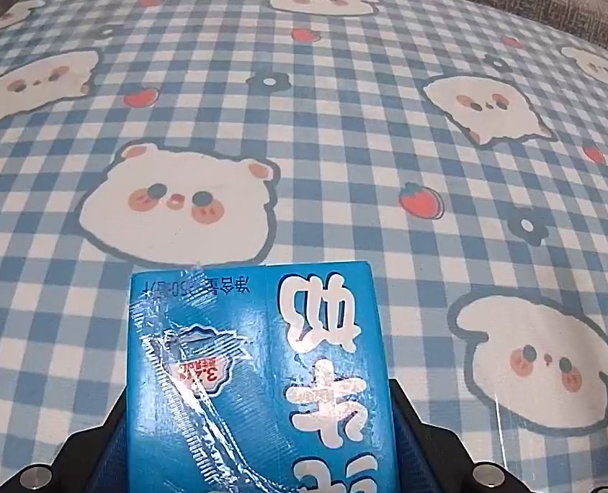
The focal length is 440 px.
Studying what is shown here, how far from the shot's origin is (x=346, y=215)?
228mm

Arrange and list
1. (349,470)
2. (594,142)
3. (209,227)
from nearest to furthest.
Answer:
(349,470)
(209,227)
(594,142)

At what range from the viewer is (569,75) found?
375mm

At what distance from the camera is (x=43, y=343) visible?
0.554ft

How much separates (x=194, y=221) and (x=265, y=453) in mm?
146

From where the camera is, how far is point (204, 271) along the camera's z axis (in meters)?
0.112

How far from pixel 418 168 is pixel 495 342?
0.111 meters

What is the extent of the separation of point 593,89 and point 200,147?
401mm

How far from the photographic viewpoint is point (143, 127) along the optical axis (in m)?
0.253

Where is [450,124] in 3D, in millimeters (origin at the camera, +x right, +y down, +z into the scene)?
(101, -85, 286)

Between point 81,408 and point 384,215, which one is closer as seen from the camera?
point 81,408

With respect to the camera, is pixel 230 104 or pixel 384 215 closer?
pixel 384 215

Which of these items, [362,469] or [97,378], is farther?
[97,378]

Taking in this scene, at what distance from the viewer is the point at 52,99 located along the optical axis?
0.874ft

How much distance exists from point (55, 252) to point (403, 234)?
0.177 m

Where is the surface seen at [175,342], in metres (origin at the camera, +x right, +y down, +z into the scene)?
(-0.031, 0.023, 0.102)

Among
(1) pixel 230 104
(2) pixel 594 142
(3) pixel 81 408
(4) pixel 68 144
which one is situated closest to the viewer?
(3) pixel 81 408

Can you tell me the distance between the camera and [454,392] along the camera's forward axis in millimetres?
179

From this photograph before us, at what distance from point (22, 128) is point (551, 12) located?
1.023m

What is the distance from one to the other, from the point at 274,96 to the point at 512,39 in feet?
0.964

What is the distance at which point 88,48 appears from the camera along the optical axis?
1.009 feet

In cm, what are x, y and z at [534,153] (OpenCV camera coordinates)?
(16.5, -6.9, 28.3)

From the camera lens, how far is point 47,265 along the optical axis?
191 mm
